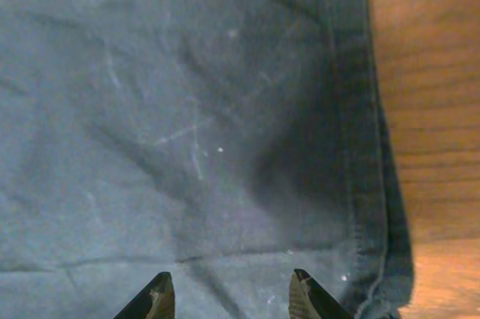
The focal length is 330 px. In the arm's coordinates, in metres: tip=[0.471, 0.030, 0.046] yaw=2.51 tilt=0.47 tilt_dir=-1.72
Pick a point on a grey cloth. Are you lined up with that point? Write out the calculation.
Grey cloth: pixel (150, 136)
Going straight down, the gripper lands at: (258, 252)
Error right in the image: about -0.055 m
Error up in the image: about 0.054 m
Image right, in the arm's axes = (cos(yaw), sin(yaw)) = (cos(2.51), sin(2.51)) = (-0.807, 0.590)
Image up, in the arm's axes = (-sin(yaw), cos(yaw)) = (-0.590, -0.807)
Move = error right * image right + error up * image up = -0.055 * (-0.807, 0.590) + 0.054 * (-0.590, -0.807) = (0.013, -0.076) m
Goal = tip + move = (0.471, 0.030) + (0.013, -0.076) = (0.484, -0.046) m
Distance to move = sqrt(0.013^2 + (-0.076)^2) = 0.077 m
Lined up (within 0.02 m)? 0.077 >= 0.02, so no
